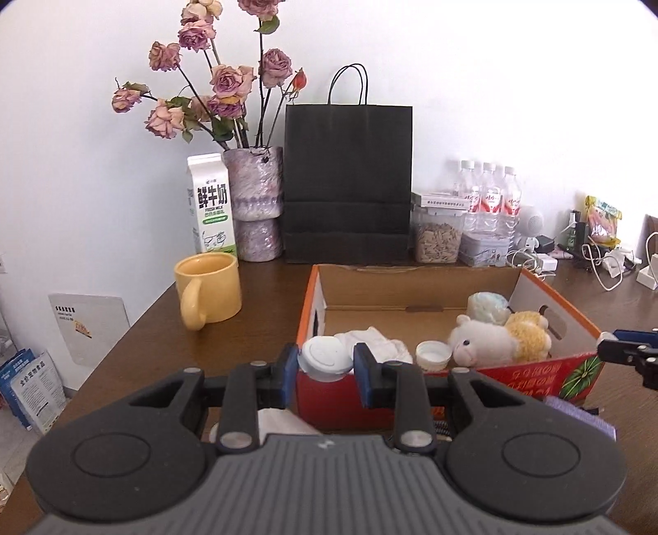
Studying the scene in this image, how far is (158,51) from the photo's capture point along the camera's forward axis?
38.6cm

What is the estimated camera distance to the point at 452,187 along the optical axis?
68.0 cm

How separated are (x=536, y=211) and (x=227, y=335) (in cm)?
75.2

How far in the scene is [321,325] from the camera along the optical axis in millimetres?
381

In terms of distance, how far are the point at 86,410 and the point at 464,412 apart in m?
0.355

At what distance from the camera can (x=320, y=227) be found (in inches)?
24.14

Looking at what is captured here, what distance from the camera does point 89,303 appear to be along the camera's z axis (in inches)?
31.89

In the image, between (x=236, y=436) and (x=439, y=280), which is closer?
(x=236, y=436)

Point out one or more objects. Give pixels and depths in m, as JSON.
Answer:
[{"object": "red cardboard box", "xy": [341, 395], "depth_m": 0.223}, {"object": "small white cup", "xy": [433, 355], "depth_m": 0.317}, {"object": "white cloth", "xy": [376, 340], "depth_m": 0.354}, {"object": "yellow mug", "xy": [208, 294], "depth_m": 0.391}, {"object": "plush toy", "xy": [500, 338], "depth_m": 0.280}, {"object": "small white cap", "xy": [327, 362], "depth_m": 0.134}]

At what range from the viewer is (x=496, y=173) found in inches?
25.39

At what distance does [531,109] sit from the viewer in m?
0.593

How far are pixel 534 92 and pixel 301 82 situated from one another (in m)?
0.643

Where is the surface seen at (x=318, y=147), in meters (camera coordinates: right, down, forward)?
(-0.017, -0.245, 0.561)

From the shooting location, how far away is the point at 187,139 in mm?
494

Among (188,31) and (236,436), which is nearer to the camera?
(236,436)

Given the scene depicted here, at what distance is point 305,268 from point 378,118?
0.331 metres

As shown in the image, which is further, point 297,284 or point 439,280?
point 297,284

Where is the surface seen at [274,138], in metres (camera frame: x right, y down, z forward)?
(-0.118, -0.301, 0.627)
